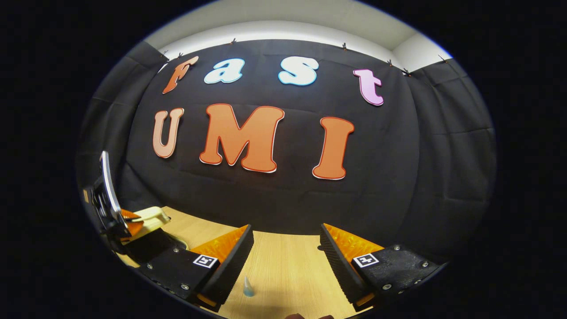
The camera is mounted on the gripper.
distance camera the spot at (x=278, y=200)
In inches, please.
Approximately 23.4 inches.

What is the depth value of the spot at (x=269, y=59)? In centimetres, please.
Approximately 52.8 centimetres.

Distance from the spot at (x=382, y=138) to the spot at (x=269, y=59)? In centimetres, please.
Approximately 71.9 centimetres.

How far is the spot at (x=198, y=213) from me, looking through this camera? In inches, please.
Approximately 24.2 inches.

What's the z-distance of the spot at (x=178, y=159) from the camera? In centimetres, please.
Approximately 55.8 centimetres.

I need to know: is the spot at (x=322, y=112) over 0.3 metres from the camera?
Yep.

